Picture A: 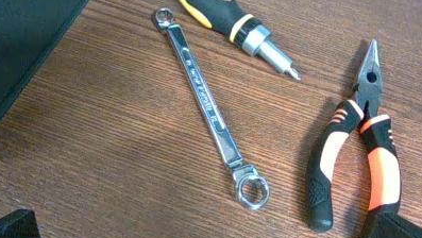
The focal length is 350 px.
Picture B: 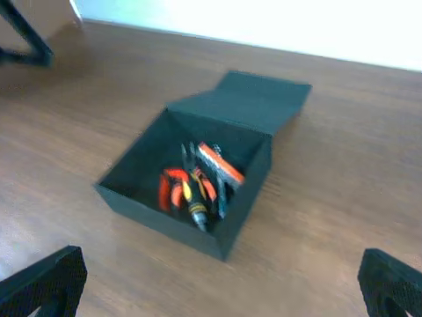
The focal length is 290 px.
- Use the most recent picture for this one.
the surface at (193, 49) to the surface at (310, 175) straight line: 19.7 inches.
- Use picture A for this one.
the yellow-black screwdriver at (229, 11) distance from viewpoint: 9.7 inches.
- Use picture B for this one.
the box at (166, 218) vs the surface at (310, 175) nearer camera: The box at (166, 218).
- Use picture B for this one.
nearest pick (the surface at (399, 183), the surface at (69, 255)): The surface at (69, 255).
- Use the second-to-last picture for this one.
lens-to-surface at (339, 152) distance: 9.0 inches.
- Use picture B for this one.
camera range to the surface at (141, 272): 15.8 inches.
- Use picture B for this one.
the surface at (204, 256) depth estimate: 15.8 inches.
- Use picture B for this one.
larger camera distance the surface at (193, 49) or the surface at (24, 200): The surface at (193, 49).
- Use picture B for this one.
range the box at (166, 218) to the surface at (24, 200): 12.5 inches.
